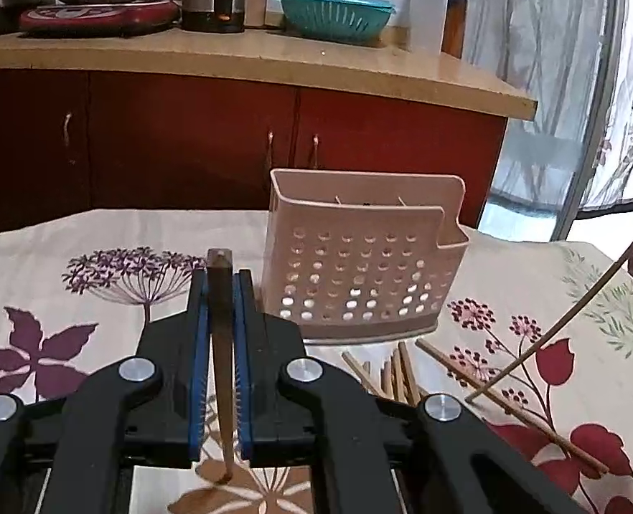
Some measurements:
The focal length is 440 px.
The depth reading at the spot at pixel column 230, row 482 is 27.5 centimeters.
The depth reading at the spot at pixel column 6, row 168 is 70.1 centimeters.
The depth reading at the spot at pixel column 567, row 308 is 50.3 centimeters.
